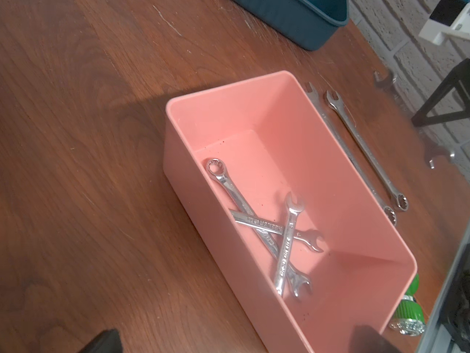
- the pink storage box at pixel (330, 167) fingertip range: 217 millimetres
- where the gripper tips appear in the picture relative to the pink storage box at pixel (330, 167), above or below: below
